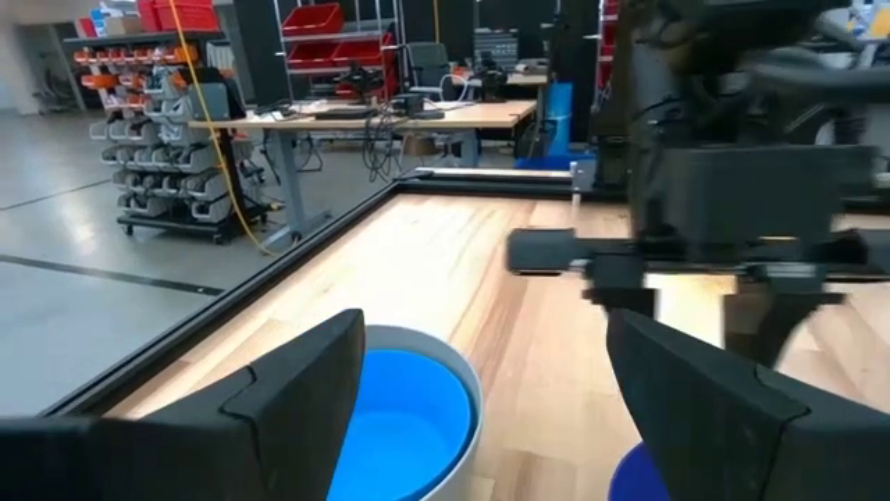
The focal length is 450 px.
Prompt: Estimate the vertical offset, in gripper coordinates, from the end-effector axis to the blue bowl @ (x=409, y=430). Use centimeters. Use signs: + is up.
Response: -15.3

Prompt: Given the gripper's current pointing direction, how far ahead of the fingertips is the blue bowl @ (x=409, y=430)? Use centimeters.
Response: 14.0

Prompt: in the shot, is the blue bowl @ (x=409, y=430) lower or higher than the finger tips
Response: lower

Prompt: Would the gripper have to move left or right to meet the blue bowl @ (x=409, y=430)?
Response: left

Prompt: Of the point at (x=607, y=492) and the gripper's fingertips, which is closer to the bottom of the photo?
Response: the point at (x=607, y=492)

